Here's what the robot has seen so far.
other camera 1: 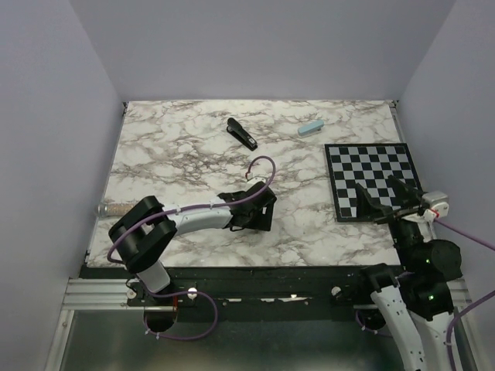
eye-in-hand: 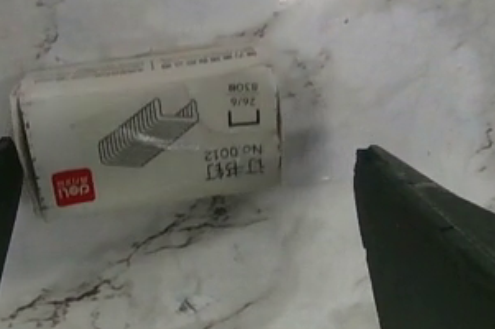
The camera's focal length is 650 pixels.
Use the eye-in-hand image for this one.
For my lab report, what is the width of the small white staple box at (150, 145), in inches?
A grasp on the small white staple box at (150, 145) requires a jaw opening of about 1.3 inches.
